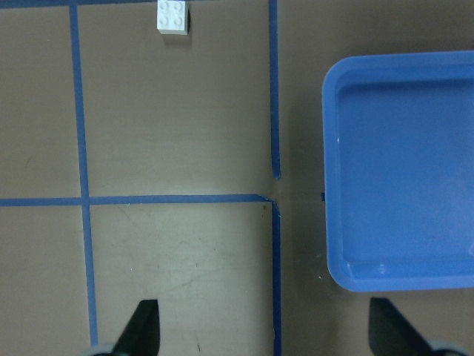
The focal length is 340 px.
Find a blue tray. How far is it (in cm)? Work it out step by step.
Position in the image: (398, 110)
Edges: (397, 54), (403, 289)
Apparent size = √((403 - 397)² + (289 - 54)²) = 235 px
Real size ≈ 26.8 cm
Depth = focal length · real size / apparent size = 340 · 26.8 / 235 = 38.8 cm
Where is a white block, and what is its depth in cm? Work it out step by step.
Position in the image: (172, 16)
Edges: (157, 17), (187, 17)
Apparent size = 187 - 157 = 30 px
Real size ≈ 3.4 cm
Depth = focal length · real size / apparent size = 340 · 3.4 / 30 = 38.5 cm
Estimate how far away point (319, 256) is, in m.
0.436
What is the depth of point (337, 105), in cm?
41.4
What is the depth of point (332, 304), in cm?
44.3
